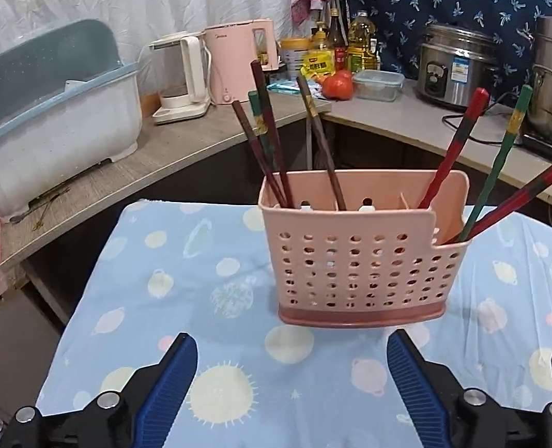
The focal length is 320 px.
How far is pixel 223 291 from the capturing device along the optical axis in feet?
1.20

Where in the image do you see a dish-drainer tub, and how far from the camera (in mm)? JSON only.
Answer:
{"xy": [47, 120], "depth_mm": 423}

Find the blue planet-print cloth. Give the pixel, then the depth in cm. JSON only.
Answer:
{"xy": [237, 379], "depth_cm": 27.3}

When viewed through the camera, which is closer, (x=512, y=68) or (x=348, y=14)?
(x=512, y=68)

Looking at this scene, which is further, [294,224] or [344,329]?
[344,329]

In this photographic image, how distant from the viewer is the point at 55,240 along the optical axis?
18.68 inches

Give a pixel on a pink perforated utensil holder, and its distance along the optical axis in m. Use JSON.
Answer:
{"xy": [362, 265], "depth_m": 0.260}

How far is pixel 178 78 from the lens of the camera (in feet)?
2.65

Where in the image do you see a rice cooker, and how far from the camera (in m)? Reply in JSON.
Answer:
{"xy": [454, 64], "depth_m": 0.705}

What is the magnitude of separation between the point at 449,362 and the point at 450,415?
24.6 centimetres

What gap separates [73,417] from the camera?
0.06 meters

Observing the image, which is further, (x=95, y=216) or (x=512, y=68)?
(x=512, y=68)

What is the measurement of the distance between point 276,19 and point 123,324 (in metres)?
1.09

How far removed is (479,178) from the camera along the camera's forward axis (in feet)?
1.92

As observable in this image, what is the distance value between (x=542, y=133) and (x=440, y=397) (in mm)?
839

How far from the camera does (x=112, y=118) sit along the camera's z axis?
1.708ft

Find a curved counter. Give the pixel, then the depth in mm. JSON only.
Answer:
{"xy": [419, 120], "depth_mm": 728}

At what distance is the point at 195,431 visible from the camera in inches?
9.10

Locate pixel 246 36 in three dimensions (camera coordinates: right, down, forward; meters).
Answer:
(-0.081, -0.497, 0.734)

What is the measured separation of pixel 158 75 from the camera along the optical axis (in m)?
0.81

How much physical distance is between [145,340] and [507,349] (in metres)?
0.39

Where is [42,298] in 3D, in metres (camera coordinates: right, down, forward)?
(-0.459, 0.133, 0.485)
